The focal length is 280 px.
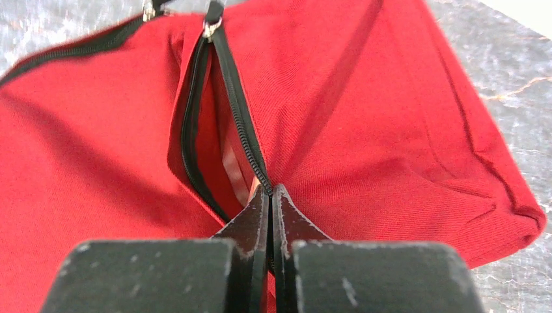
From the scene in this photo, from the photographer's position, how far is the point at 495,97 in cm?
36.6

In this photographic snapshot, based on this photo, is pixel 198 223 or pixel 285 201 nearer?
pixel 285 201

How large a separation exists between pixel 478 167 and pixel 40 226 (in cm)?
34.2

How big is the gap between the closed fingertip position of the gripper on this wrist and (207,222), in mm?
77

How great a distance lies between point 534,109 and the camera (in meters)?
0.368

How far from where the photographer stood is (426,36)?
0.259m

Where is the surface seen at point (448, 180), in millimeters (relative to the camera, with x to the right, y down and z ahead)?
(143, 19, 229)

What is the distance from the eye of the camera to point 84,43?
22.9 centimetres

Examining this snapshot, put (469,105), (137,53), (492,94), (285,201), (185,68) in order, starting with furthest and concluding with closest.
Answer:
1. (492,94)
2. (469,105)
3. (137,53)
4. (185,68)
5. (285,201)

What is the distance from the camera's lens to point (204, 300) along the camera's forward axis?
0.030 metres

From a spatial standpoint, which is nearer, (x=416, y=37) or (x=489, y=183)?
(x=489, y=183)

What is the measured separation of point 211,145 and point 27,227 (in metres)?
0.141

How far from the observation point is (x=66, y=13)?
1.094ft

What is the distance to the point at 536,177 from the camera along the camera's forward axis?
13.84 inches

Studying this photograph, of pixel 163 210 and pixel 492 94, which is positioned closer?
pixel 163 210

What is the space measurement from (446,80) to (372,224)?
0.152 meters

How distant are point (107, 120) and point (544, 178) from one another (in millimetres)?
491

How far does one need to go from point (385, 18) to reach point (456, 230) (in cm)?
19.4

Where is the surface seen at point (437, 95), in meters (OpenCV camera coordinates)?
(0.145, -0.055, 0.249)

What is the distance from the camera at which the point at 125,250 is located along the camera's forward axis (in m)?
0.034

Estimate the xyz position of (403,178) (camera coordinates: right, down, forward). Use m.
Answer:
(0.102, 0.017, 0.223)

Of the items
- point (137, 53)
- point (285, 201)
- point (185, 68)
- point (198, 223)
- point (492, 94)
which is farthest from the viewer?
point (492, 94)

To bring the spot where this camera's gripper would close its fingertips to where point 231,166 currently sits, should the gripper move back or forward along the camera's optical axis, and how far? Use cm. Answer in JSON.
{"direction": "forward", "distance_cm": 5.2}

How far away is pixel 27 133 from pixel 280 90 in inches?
7.21

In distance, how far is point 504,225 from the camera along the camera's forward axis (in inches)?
8.29

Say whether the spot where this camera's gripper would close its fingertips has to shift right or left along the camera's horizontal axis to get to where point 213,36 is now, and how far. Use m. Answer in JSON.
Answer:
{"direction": "left", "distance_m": 0.037}

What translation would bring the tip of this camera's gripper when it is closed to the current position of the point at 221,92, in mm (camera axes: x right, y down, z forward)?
(-35, -62, 48)
